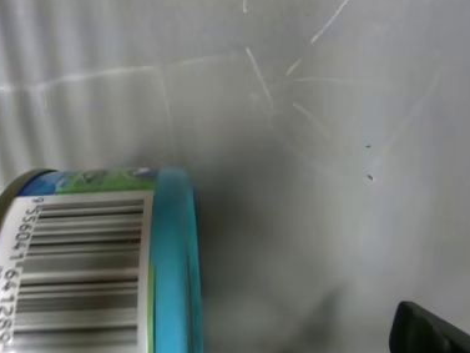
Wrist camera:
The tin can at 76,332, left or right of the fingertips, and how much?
Left: 1.9 centimeters
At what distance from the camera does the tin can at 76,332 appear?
6.4 centimeters
